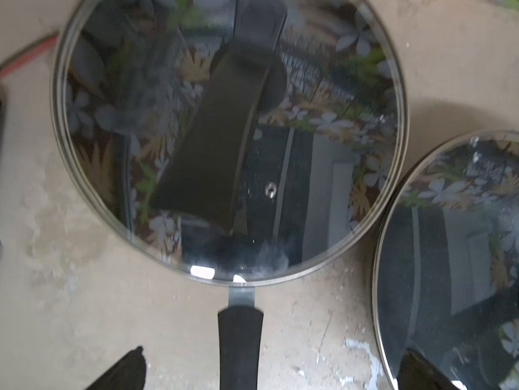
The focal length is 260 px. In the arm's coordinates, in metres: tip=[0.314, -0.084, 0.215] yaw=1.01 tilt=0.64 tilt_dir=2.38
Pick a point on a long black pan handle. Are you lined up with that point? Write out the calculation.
Long black pan handle: at (240, 320)
Spot straight below the gripper: (253, 309)
Gap right in the image ~ -0.010 m
Gap up in the image ~ -0.008 m
Image right, in the arm's axes = (cos(yaw), sin(yaw)) = (cos(1.01), sin(1.01)) = (0.532, 0.847)
Image up, in the arm's axes = (-sin(yaw), cos(yaw)) = (-0.847, 0.532)
Move = gap right * image right + gap up * image up = -0.010 * (0.532, 0.847) + (-0.008) * (-0.847, 0.532) = (0.001, -0.013) m
New position = tip + move = (0.314, -0.084) + (0.001, -0.013) = (0.315, -0.097) m
Distance to move = sqrt(0.001**2 + (-0.013)**2) = 0.013 m
Lined up (within 0.02 m)? 0.013 < 0.02, so yes
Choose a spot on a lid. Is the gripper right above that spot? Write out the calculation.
Lid: at (229, 110)
Spot straight below the gripper: (253, 309)
Gap right in the image ~ -0.019 m
Gap up in the image ~ 0.115 m
Image right, in the arm's axes = (cos(yaw), sin(yaw)) = (cos(1.01), sin(1.01)) = (0.532, 0.847)
Image up, in the arm's axes = (-sin(yaw), cos(yaw)) = (-0.847, 0.532)
Move = gap right * image right + gap up * image up = -0.019 * (0.532, 0.847) + 0.115 * (-0.847, 0.532) = (-0.108, 0.045) m
New position = tip + move = (0.314, -0.084) + (-0.108, 0.045) = (0.206, -0.039) m
Distance to move = sqrt((-0.108)**2 + 0.045**2) = 0.117 m
Lined up (within 0.02 m)? 0.117 >= 0.02, so no
